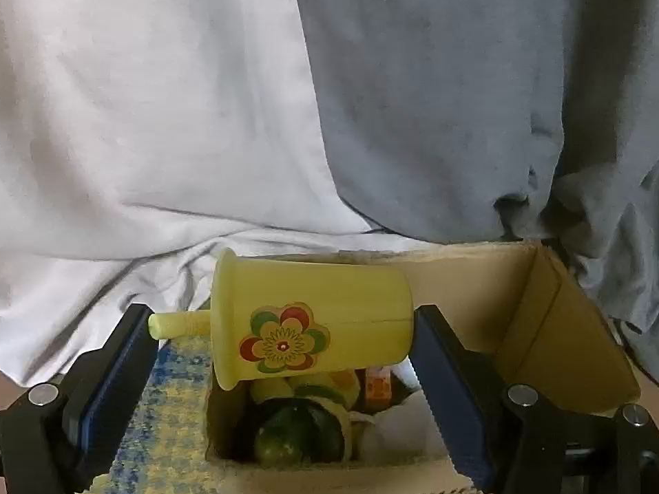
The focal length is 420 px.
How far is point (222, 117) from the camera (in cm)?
30.8
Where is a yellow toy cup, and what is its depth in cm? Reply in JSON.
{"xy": [312, 326], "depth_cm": 10.8}
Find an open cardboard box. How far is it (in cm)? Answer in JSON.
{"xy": [573, 340], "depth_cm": 22.6}
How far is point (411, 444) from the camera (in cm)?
24.3
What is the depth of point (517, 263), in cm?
28.1
